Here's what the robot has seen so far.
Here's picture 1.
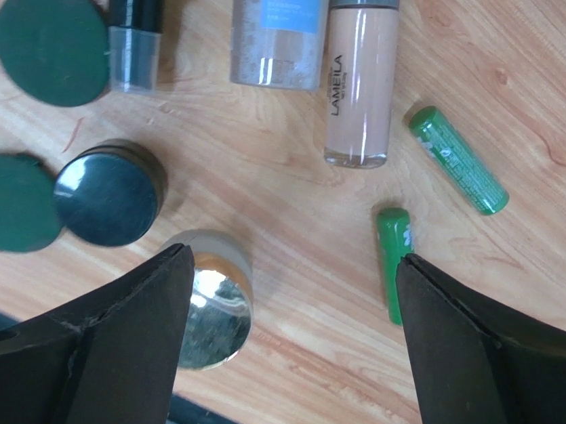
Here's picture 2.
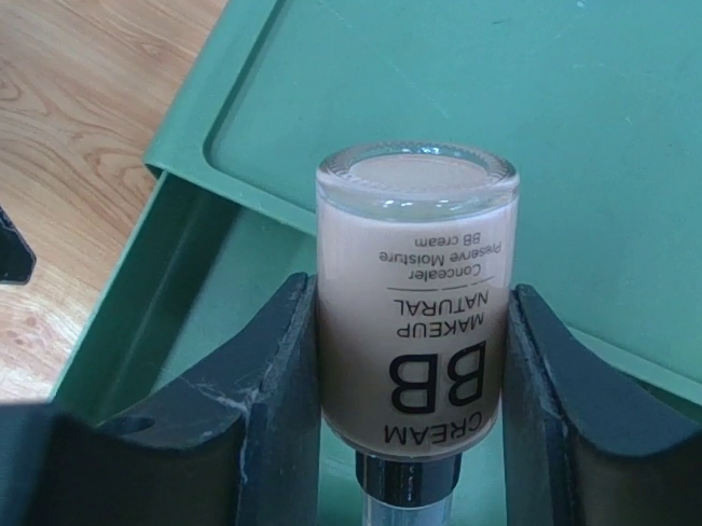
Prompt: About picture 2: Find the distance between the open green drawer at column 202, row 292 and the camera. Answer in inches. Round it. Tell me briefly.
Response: Somewhere near 10 in.

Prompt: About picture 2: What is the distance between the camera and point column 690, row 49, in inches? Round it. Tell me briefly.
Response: It's 8 in away.

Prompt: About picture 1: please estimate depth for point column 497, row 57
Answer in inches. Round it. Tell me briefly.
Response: It's about 9 in away.

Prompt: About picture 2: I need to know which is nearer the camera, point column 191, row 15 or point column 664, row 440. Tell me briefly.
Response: point column 664, row 440

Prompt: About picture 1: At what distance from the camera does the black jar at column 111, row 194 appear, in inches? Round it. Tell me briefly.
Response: Close to 8 in.

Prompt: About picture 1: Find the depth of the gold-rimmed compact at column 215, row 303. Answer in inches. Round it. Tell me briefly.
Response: The depth is 8 in.

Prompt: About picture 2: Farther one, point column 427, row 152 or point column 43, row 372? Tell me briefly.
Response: I'd go with point column 43, row 372.

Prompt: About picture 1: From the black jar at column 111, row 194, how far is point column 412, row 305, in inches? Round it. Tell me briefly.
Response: Estimated: 5 in.

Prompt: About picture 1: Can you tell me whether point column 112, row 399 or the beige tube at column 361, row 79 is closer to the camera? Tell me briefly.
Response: Point column 112, row 399 is closest.

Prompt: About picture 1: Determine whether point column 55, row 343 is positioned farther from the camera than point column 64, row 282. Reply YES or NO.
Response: NO

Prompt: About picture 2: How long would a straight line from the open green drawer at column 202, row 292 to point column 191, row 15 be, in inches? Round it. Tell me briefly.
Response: Just about 9 in.

